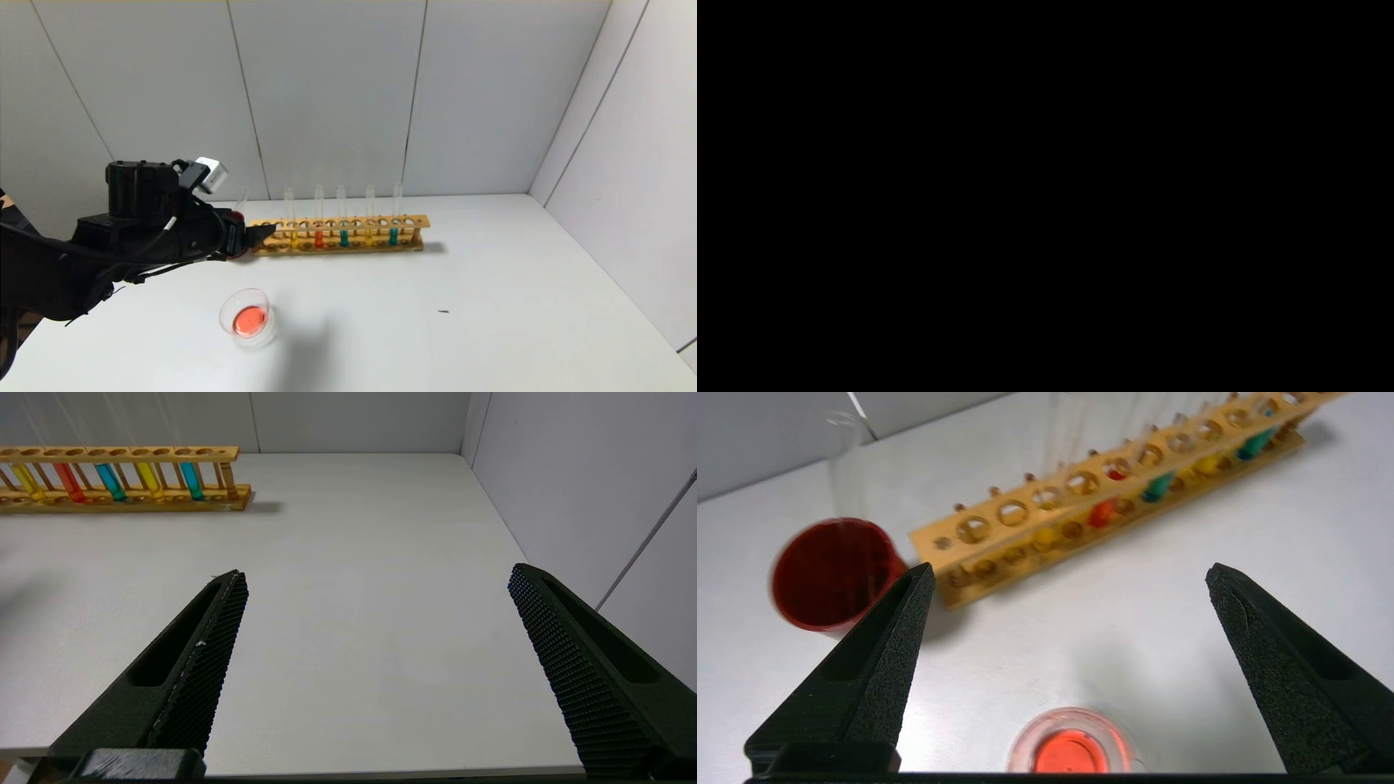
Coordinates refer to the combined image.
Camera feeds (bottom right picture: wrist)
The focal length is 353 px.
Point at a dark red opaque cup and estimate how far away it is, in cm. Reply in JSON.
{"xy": [833, 574], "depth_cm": 27.5}
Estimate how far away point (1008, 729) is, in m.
0.280
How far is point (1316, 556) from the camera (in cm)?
34.0
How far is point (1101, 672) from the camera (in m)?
0.297
